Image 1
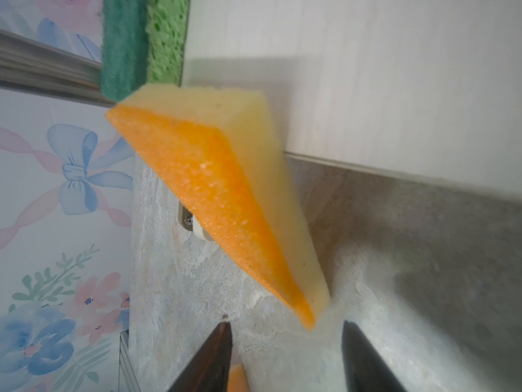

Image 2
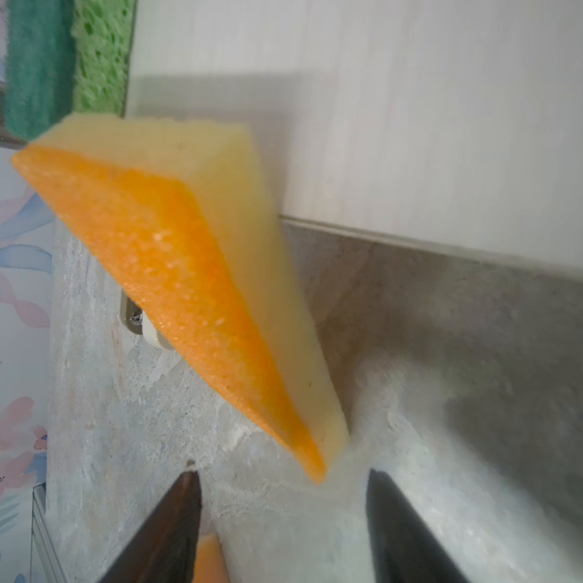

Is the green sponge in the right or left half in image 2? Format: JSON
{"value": "left"}
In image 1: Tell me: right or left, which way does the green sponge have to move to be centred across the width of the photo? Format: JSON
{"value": "right"}
